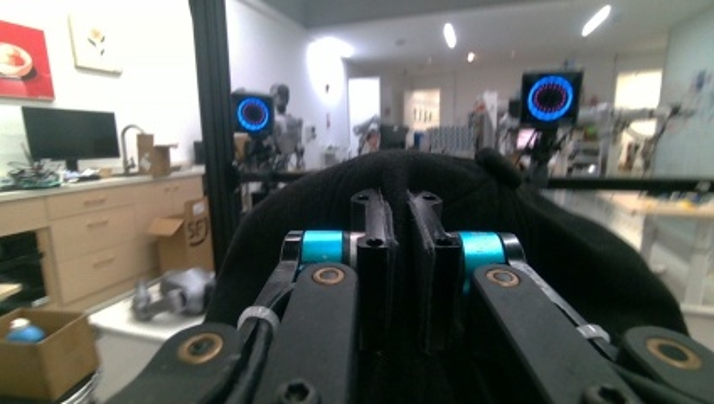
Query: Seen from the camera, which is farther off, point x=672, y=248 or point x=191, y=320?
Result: point x=672, y=248
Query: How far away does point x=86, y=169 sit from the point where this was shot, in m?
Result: about 2.77 m
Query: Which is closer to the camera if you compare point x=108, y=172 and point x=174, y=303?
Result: point x=174, y=303
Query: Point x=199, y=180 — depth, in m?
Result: about 3.38 m
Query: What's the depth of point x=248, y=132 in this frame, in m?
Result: about 1.12 m
